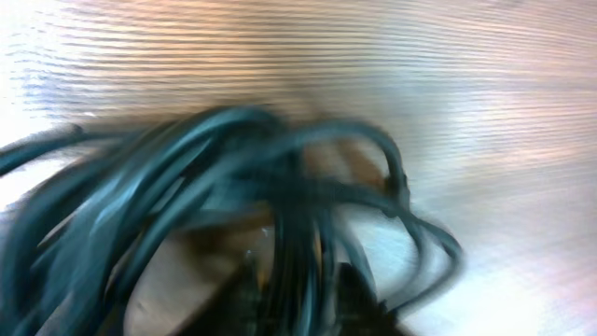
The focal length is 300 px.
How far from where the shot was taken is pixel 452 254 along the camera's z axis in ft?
0.652

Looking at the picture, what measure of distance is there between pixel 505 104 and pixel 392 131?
0.264 ft

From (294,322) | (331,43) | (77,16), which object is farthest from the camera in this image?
(294,322)

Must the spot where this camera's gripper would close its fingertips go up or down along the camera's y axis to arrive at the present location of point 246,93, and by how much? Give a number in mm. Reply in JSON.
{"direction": "up", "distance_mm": 62}

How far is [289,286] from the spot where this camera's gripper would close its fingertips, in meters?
0.049

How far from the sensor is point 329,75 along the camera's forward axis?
0.125m

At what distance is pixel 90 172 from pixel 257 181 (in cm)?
5.8

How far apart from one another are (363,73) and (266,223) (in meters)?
0.078

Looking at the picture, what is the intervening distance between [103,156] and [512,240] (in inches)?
10.33

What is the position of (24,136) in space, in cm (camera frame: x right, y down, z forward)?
(-8.4, -1.0, 9.2)

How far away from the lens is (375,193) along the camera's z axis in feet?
0.507

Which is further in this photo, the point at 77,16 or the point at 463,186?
the point at 463,186

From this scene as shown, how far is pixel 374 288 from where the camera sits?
17.9 cm

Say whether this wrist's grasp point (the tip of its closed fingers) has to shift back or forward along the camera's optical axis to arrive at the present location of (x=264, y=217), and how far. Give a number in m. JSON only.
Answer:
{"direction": "forward", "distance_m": 0.038}

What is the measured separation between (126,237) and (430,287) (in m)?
0.184

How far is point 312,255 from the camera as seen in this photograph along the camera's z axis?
0.141 m

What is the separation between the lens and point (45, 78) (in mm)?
89

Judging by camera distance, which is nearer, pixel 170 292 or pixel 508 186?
pixel 170 292

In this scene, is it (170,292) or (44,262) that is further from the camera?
(170,292)

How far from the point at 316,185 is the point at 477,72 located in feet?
0.342

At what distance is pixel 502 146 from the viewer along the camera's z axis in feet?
0.602

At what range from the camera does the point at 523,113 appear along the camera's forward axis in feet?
0.598

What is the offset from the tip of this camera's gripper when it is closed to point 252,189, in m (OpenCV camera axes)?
(-0.018, -0.025, 0.030)

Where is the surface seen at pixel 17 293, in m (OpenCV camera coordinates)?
(-0.095, 0.042, 0.101)

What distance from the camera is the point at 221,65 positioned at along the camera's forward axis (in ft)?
0.352

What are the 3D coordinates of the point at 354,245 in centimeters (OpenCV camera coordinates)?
(2.9, 4.1, 16.0)

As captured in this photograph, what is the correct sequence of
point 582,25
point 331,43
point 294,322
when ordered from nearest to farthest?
1. point 331,43
2. point 294,322
3. point 582,25
